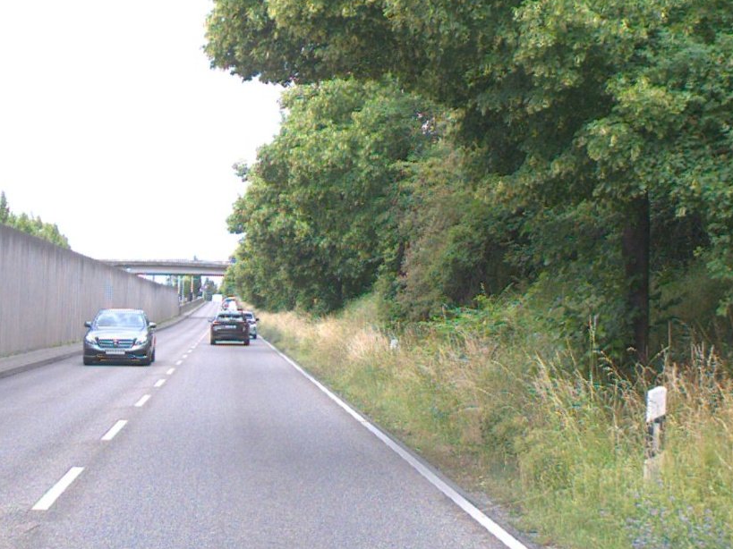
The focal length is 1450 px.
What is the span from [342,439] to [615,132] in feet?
20.5

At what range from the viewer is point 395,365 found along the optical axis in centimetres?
2743

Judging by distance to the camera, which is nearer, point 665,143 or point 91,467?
point 665,143

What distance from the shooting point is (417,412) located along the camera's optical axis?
20.9 metres

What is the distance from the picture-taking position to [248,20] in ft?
51.9

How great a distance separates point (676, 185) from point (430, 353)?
11276 millimetres

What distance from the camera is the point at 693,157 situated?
1281 centimetres

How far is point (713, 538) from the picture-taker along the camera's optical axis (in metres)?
7.85

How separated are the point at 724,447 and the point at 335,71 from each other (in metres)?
7.66

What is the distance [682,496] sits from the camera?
9.04 meters

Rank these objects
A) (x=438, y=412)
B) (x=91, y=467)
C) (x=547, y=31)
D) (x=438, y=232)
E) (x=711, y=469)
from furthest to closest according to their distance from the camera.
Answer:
(x=438, y=232)
(x=438, y=412)
(x=91, y=467)
(x=547, y=31)
(x=711, y=469)

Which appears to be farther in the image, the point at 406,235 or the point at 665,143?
the point at 406,235

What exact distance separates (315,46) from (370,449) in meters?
4.45

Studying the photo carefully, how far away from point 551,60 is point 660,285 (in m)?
6.53

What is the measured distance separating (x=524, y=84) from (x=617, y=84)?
1.19 meters

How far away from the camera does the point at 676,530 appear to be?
825 cm

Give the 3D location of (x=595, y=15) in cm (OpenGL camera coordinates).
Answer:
(196, 212, -1261)

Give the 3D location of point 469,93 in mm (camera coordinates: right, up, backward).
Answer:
(1178, 1986, -16766)

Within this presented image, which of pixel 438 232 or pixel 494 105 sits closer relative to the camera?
pixel 494 105

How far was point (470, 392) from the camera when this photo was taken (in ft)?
63.6

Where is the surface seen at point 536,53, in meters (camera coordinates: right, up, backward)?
(1.47, 1.83, -12.74)

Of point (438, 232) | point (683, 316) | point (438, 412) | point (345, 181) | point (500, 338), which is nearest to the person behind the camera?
point (683, 316)

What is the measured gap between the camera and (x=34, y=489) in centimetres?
1214
